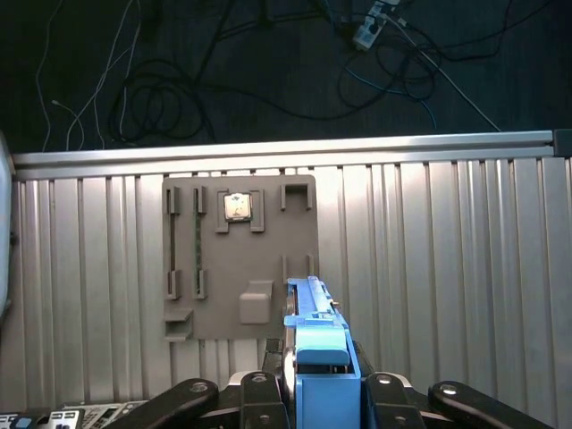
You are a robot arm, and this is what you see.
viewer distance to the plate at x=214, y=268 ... 0.472 meters
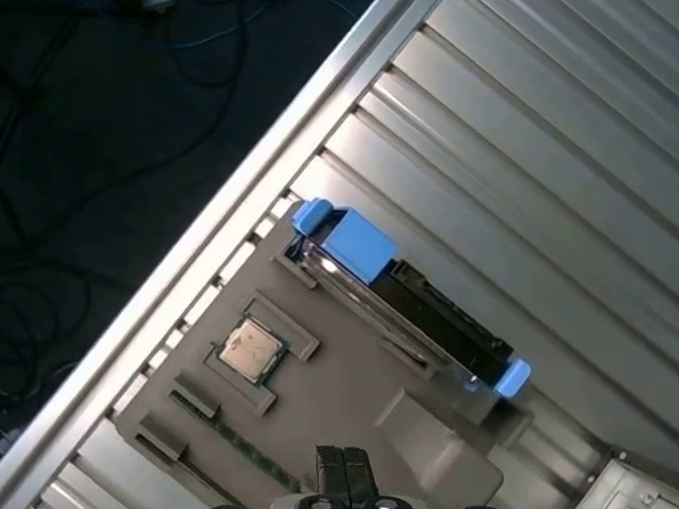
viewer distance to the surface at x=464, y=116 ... 0.394 meters
